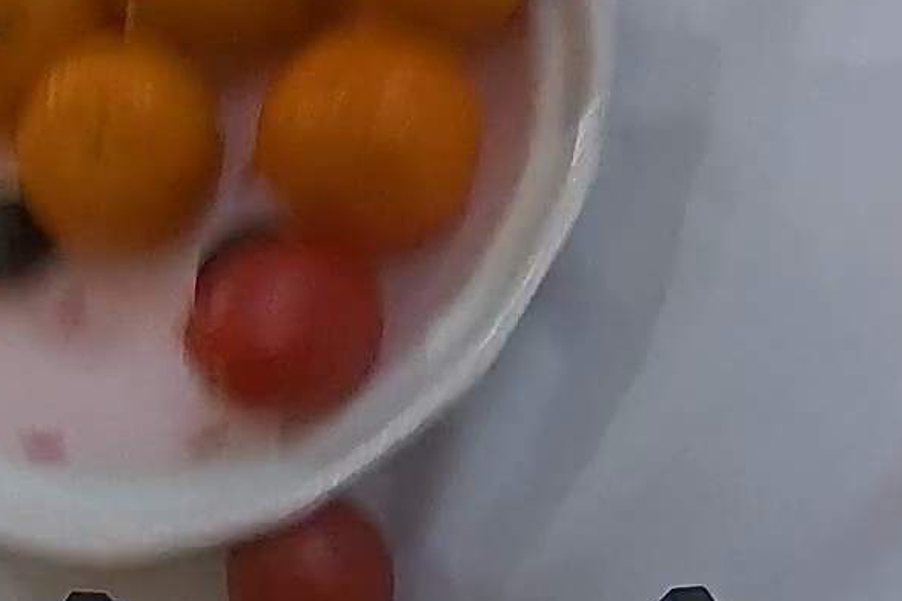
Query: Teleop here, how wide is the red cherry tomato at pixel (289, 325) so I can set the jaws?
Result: 3.5 centimeters
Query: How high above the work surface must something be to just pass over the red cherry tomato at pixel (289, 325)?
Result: 2.3 centimeters
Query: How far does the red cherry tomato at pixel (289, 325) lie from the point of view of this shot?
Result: 16.2 centimeters
